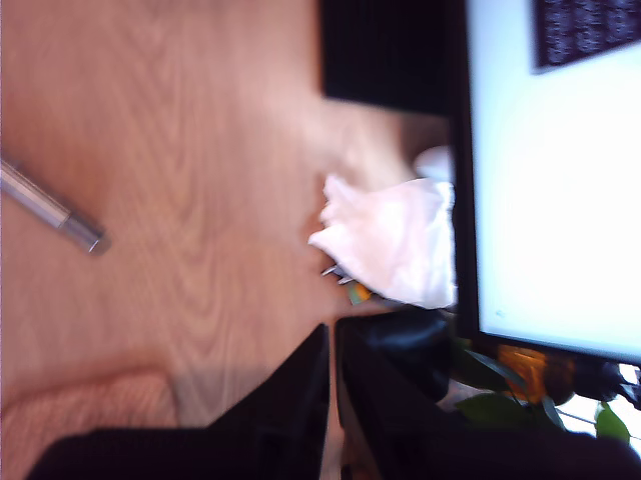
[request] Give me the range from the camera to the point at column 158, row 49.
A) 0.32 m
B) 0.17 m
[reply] A
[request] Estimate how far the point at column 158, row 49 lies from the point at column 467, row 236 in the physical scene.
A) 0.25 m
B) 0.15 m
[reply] A
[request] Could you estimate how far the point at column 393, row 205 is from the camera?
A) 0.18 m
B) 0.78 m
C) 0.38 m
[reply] C
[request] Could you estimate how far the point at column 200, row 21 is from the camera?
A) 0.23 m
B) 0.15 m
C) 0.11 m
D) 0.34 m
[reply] D
